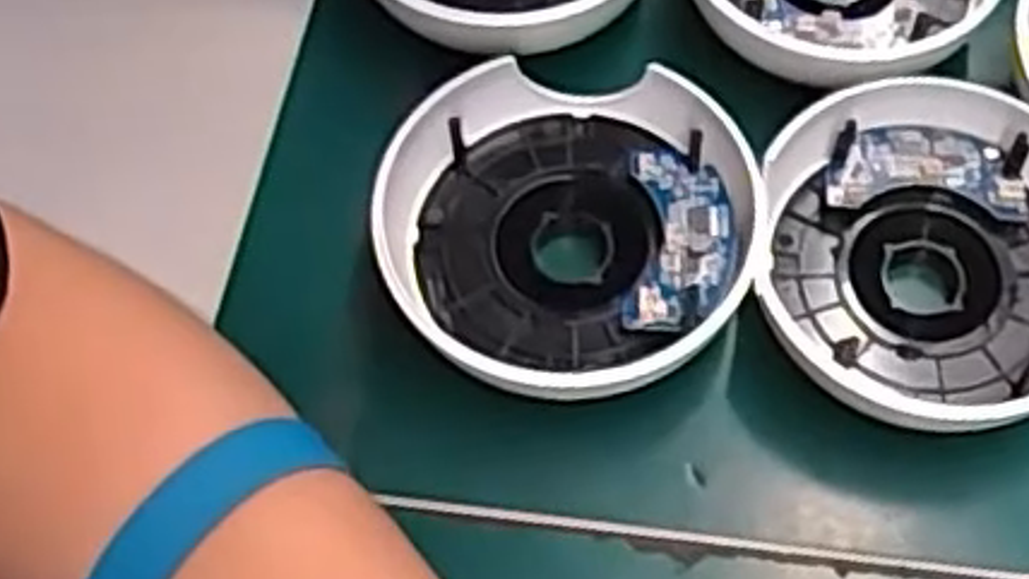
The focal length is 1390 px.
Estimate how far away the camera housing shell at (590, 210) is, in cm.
44.3
